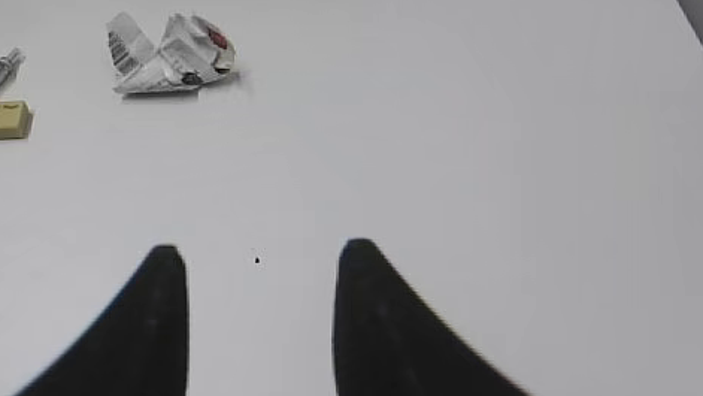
[request] What lateral correction lines the TCP up with the paper at x=172, y=54?
[reply] 5.0 cm left
[request] Suppose you drive the end effector forward by 14 cm. Would you still come up short of the paper at x=172, y=54? Yes or no?
[reply] yes
